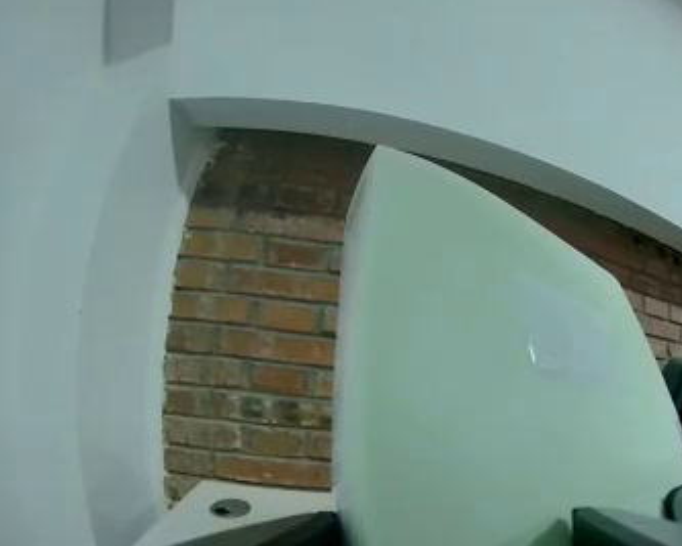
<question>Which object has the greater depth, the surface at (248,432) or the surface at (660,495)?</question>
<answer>The surface at (248,432)</answer>
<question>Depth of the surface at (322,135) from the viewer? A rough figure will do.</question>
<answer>67cm</answer>
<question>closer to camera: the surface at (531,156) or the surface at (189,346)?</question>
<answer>The surface at (531,156)</answer>
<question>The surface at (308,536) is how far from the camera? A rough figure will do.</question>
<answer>7cm</answer>
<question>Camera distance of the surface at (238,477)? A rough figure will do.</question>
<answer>52cm</answer>
